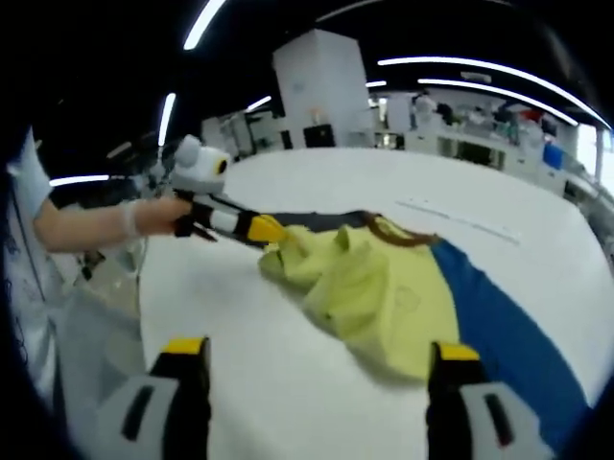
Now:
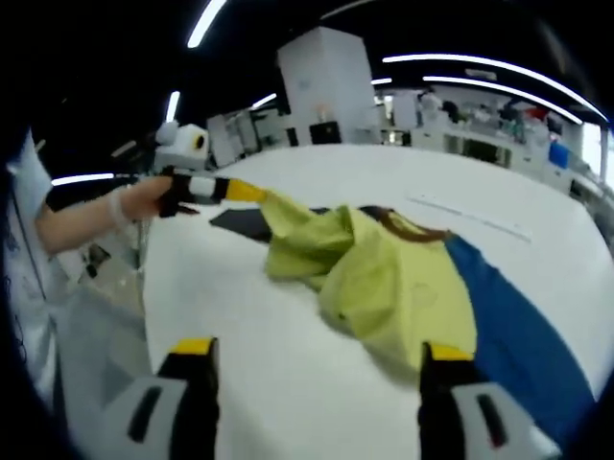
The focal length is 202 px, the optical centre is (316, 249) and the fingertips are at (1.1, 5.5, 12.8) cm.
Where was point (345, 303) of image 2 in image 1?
[332, 306]
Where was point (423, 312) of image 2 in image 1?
[407, 317]
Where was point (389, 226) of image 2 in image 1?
[376, 231]
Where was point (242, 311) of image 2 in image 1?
[234, 314]
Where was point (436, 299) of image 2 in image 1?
[419, 303]
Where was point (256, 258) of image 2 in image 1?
[250, 263]
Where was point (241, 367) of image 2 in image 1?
[232, 367]
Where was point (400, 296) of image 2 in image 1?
[385, 301]
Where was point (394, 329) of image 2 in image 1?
[376, 331]
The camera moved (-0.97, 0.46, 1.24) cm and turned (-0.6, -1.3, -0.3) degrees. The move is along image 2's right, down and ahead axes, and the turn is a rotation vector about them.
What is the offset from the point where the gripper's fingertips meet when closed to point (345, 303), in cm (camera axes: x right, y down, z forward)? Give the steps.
Same point in image 1: (332, 306)
Lens distortion: small
Corrected for the turn = (332, 306) rotated by (0.6, 1.3, 0.3) degrees = (336, 304)
Shift in x = 336 - 345 = -9 px, too small to triangulate
Estimated depth ≈ 20.6 cm
Right of the camera ≈ 3.1 cm
Down from the camera ≈ 5.7 cm
Offset = (right, down, depth) - fingertips = (3.1, 5.7, 20.6) - (1.1, 5.5, 12.8) = (2.0, 0.2, 7.8) cm
Between the fingers? no
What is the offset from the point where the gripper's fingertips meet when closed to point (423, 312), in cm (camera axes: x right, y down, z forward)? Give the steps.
Same point in image 1: (407, 317)
Lens distortion: too large to triangulate
Estimated depth ≈ 18.7 cm
Right of the camera ≈ 11.5 cm
Down from the camera ≈ 6.9 cm
Offset = (right, down, depth) - fingertips = (11.5, 6.9, 18.7) - (1.1, 5.5, 12.8) = (10.4, 1.4, 5.9) cm
Between the fingers? no
